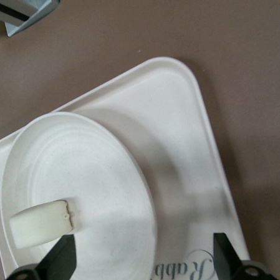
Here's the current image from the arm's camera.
What distance separates the bun seen at x=44, y=223 from the camera (inches)? Round it. ~9 inches
Is the breadth of the bun seen at x=44, y=223 smaller than 0.6 inches? (Y/N) N
What's the distance from my viewpoint to the plate seen at x=84, y=169 (inches)? Round it. ~9 inches
